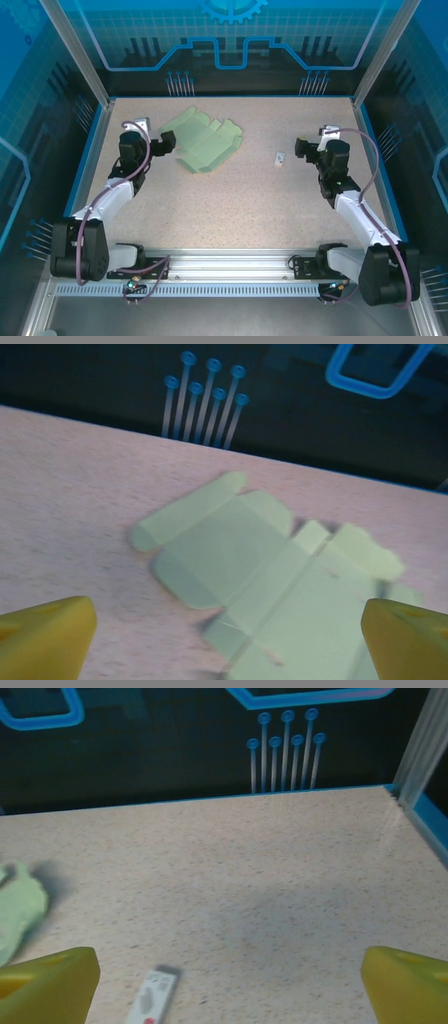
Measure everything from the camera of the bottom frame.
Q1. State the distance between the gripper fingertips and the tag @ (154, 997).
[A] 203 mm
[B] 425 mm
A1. A

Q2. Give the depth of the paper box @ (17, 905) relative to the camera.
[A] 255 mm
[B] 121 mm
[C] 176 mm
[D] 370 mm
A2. D

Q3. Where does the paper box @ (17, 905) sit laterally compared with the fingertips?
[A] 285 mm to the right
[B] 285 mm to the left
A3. B

